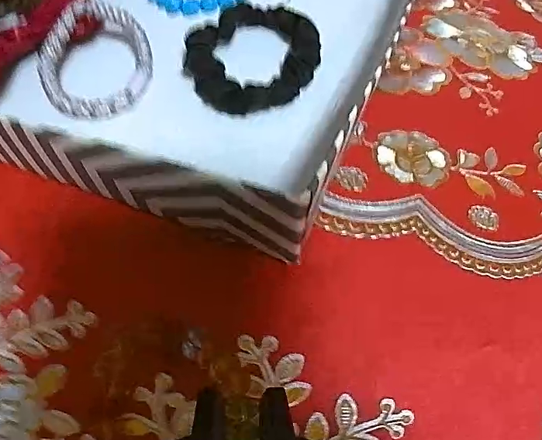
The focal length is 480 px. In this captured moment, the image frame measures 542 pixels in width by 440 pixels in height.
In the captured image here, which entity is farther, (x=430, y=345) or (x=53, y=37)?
(x=53, y=37)

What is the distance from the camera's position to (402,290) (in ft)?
0.491

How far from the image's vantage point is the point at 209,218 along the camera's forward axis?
147 mm

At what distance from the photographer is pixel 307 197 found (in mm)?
121

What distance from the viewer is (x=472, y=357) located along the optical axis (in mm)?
137

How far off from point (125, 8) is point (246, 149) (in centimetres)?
12.9

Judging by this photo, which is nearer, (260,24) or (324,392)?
(324,392)

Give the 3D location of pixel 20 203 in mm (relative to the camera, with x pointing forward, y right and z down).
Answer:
(169, -97, -9)

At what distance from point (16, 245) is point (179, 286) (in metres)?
0.066

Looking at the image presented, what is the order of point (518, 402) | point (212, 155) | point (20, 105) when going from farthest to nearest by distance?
point (20, 105) > point (212, 155) > point (518, 402)

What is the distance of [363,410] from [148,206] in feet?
0.315

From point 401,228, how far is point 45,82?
161mm

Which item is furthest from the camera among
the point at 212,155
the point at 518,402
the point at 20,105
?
the point at 20,105

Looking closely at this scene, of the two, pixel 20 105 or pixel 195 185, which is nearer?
pixel 195 185

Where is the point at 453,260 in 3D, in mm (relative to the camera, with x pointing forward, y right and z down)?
(156, 63, 13)

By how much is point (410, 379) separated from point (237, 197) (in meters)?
0.074

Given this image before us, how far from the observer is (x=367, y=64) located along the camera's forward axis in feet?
0.665

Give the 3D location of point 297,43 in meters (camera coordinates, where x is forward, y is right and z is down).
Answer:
(0.199, 0.012, -0.077)

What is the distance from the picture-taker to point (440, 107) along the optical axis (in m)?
0.197

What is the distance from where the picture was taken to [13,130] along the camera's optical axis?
14.6 centimetres

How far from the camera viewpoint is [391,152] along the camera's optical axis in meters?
0.182

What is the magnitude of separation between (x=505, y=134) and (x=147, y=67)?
15.8 cm

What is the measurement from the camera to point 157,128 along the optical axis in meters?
0.185
